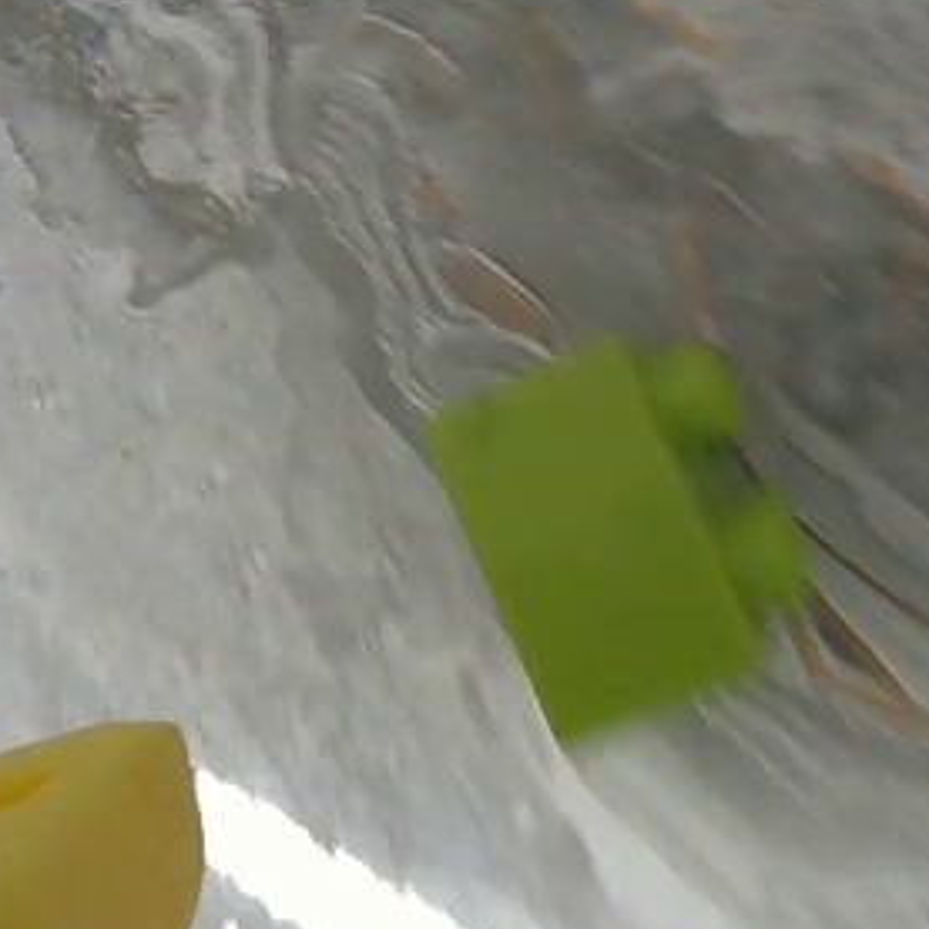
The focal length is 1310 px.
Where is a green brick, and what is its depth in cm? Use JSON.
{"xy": [638, 561], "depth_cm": 11.2}
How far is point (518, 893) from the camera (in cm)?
14.2
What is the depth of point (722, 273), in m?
0.14
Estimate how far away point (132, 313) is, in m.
0.15
